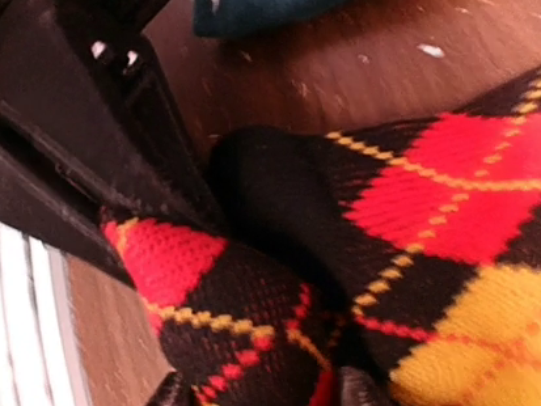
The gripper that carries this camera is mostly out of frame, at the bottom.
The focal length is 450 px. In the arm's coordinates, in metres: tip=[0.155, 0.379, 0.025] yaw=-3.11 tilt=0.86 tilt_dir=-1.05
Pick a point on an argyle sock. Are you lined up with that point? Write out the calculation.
Argyle sock: at (487, 239)
Going straight down, the gripper lands at: (267, 393)
Gap right in the picture ≈ 0.050 m
Gap up in the picture ≈ 0.030 m
Picture right, in the arm's axes = (cos(yaw), sin(yaw)) = (cos(-3.11), sin(-3.11)) = (-1.000, -0.032)
Picture up, in the arm's axes = (-sin(yaw), cos(yaw)) = (0.032, -1.000)
Move = gap right × picture right + gap up × picture up = 0.050 × (-1.000, -0.032) + 0.030 × (0.032, -1.000) = (-0.049, -0.032) m
Goal = tip + move = (0.155, 0.379) + (-0.049, -0.032) = (0.106, 0.347) m
Distance to move = √((-0.049)² + (-0.032)²) = 0.059 m
Lined up (within 0.02 m)? 0.059 ≥ 0.02, so no
